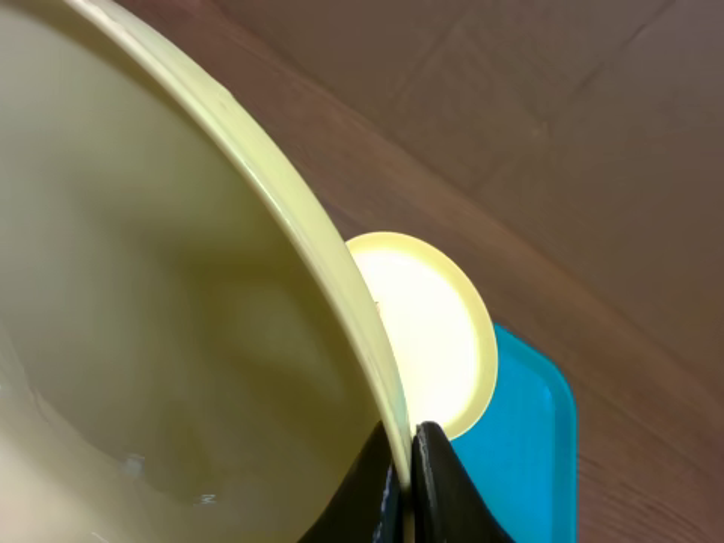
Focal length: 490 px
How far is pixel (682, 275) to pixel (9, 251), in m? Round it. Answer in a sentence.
In the real scene, pixel (682, 275) and pixel (9, 251) are separated by 0.69 metres, point to point.
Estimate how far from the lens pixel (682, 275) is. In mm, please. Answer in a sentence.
The depth of pixel (682, 275) is 599 millimetres.
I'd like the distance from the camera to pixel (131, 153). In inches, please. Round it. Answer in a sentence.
The distance from the camera to pixel (131, 153) is 4 inches.
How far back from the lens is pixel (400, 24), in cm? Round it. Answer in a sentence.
From where the picture was taken, pixel (400, 24) is about 51 centimetres away.
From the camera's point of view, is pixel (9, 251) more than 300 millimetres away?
No.
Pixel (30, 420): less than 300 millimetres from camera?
Yes.
